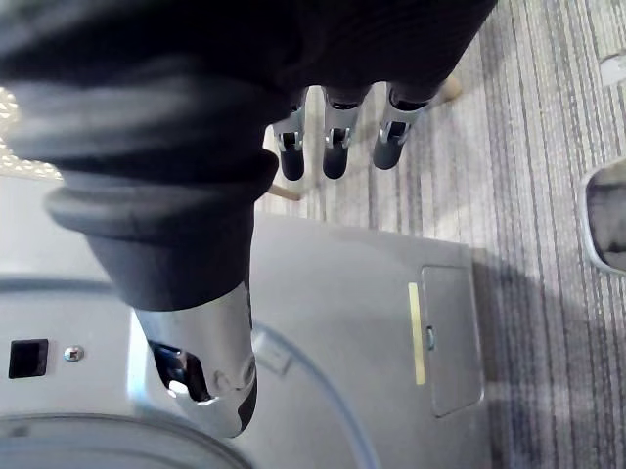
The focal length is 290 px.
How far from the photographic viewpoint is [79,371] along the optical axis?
0.523 feet

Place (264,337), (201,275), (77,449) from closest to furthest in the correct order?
(201,275) < (77,449) < (264,337)

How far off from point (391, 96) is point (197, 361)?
0.369 ft

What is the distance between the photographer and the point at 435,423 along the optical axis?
32.3cm

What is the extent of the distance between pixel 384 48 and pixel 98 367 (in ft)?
0.655

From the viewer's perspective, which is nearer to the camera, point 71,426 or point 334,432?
point 71,426

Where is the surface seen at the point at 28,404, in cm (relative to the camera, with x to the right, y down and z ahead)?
(-14.1, 8.1, 14.8)

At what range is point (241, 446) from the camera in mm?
198

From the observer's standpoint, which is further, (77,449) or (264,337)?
(264,337)

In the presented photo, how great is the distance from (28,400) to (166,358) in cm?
14.1

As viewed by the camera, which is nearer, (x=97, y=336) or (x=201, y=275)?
(x=201, y=275)

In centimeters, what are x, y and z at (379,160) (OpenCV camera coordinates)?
(4.4, -5.0, 17.5)

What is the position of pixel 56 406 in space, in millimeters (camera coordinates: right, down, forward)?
(-129, 84, 152)

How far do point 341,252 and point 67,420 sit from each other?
0.759 feet

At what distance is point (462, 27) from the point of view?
0.211 ft

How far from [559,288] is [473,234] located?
136 mm

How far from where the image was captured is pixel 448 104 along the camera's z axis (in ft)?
1.837

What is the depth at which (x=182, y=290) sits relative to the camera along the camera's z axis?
2.44 inches

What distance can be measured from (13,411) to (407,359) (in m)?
0.306

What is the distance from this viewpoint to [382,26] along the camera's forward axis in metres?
0.060

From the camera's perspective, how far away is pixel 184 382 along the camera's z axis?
2.84 inches

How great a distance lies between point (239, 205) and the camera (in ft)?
0.197

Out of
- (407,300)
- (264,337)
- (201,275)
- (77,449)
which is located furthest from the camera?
(407,300)
